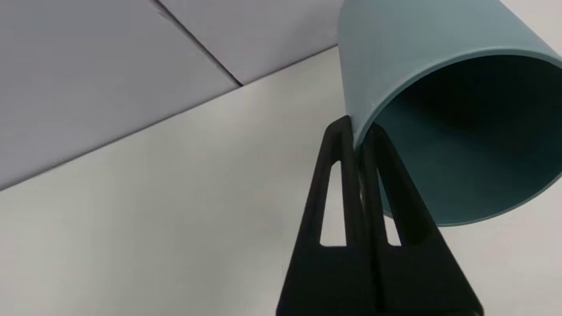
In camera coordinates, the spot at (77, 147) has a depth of 32.9 cm.
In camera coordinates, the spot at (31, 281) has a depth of 32.9 cm.
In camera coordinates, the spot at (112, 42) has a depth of 22.2 cm.
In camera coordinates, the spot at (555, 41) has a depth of 25.6 cm.
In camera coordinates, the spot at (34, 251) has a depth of 33.5 cm.
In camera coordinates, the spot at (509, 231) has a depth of 24.0 cm.
